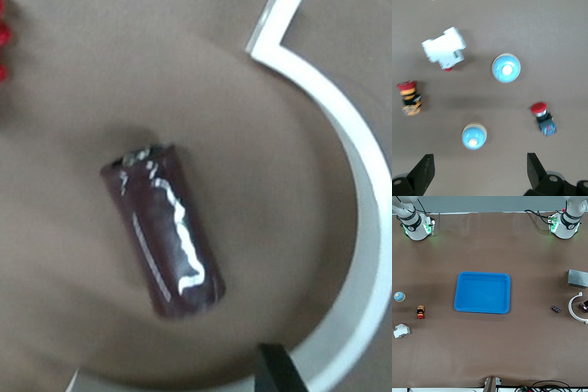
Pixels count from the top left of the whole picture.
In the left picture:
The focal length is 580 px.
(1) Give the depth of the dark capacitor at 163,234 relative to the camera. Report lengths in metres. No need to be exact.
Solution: ~0.21 metres.
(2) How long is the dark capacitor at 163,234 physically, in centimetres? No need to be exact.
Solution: ~7 centimetres.
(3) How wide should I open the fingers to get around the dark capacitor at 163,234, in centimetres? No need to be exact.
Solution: ~3 centimetres.
